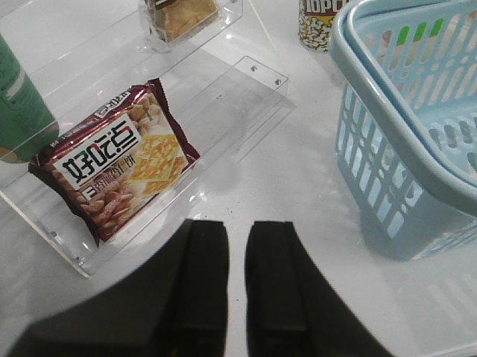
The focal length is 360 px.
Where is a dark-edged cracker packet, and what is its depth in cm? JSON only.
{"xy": [130, 152], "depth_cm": 36.6}
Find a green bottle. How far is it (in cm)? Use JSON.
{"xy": [28, 126], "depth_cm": 32.5}
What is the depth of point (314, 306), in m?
0.08
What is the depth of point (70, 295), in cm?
37.7
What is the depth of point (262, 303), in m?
0.08
